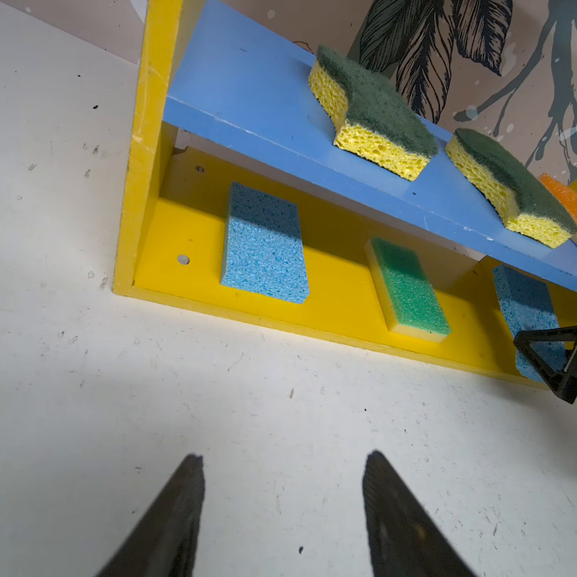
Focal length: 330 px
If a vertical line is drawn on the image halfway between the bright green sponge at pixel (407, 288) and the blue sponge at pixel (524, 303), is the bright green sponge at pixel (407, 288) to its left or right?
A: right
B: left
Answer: B
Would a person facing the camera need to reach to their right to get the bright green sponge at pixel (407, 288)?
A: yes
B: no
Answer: B
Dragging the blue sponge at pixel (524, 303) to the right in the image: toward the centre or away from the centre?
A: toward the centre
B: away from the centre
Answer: B
